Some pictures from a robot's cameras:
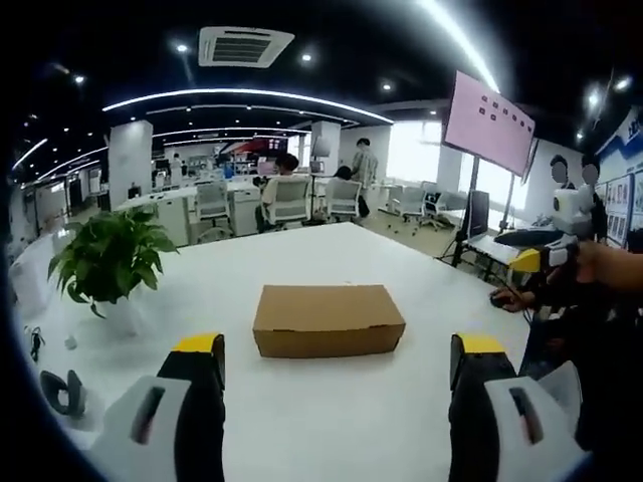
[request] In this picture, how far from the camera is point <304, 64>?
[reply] About 243 cm
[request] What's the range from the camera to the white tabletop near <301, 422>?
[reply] About 25 cm
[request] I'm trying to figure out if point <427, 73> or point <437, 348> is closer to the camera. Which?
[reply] Point <437, 348>
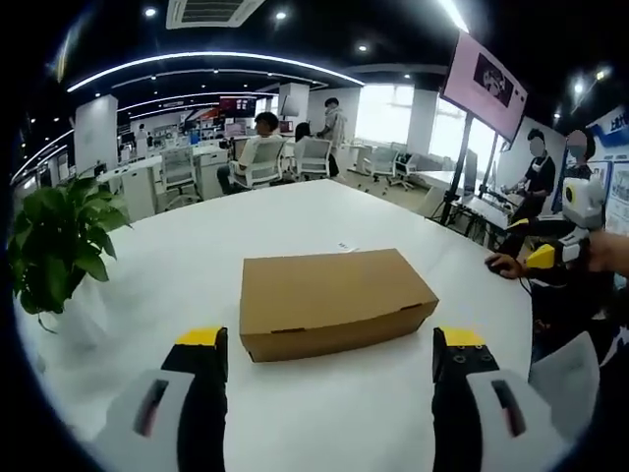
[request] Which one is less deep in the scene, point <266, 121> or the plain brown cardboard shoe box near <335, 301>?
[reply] The plain brown cardboard shoe box near <335, 301>
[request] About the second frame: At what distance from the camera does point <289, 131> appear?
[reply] About 329 cm
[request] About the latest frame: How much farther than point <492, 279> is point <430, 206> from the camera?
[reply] About 153 cm
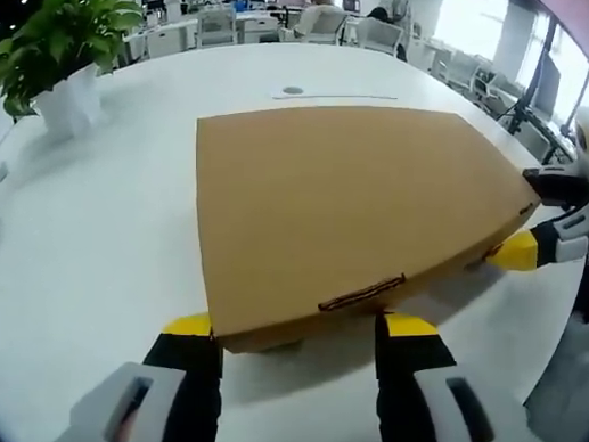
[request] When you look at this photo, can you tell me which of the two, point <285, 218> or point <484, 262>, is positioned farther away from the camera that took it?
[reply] Point <484, 262>
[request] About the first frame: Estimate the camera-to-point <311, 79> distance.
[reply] About 302 cm
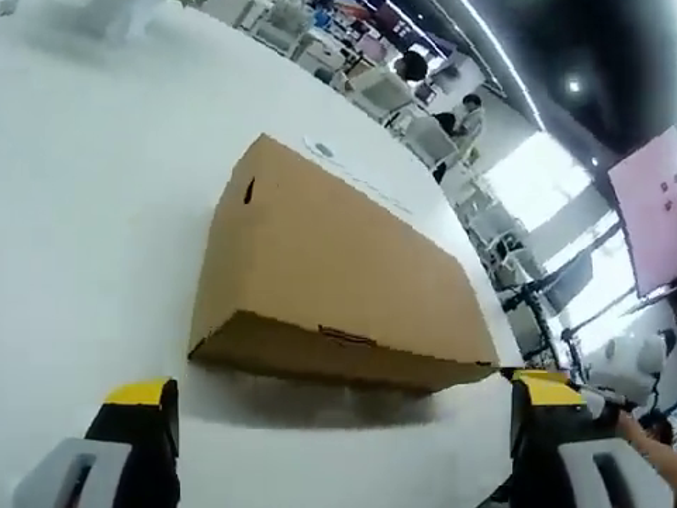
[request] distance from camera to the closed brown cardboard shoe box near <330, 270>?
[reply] About 17 cm
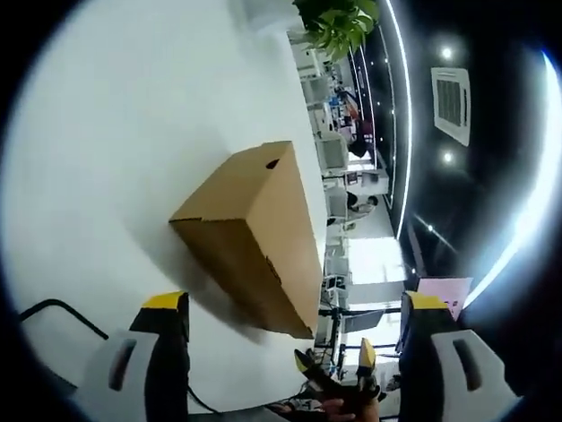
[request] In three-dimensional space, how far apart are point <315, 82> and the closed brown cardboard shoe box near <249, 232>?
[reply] About 311 cm
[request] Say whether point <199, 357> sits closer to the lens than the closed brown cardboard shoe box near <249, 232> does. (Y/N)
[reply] N
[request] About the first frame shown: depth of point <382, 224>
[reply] About 415 cm
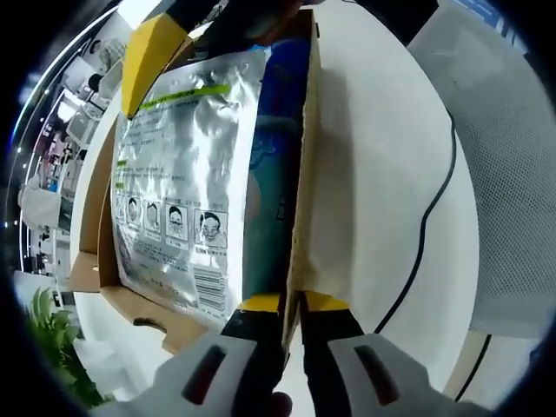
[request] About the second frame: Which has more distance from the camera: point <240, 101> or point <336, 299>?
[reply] Point <240, 101>
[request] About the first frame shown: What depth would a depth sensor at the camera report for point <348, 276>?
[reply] About 73 cm
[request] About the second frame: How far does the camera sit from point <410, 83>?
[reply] About 366 cm
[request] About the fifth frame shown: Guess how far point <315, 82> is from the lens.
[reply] About 243 cm
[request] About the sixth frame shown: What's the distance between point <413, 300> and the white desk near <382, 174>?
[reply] About 11 cm
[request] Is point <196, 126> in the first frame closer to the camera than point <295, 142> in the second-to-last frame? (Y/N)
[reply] N
